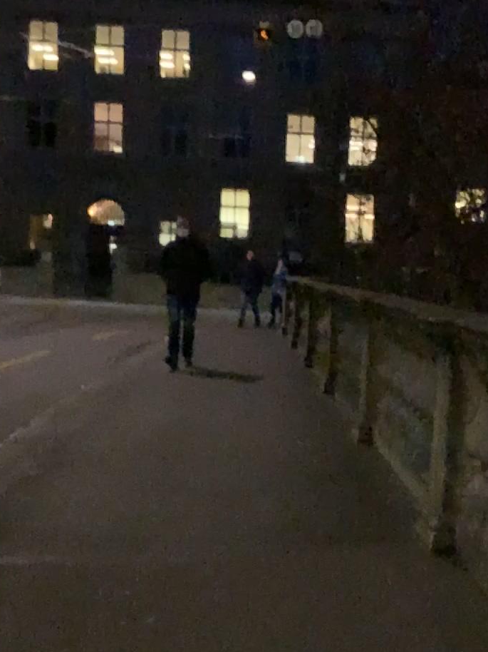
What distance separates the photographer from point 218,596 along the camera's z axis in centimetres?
434

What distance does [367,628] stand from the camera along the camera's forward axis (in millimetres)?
3960

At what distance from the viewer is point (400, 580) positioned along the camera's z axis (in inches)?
178

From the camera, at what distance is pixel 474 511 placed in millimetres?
4723

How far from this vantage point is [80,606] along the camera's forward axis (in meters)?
4.21
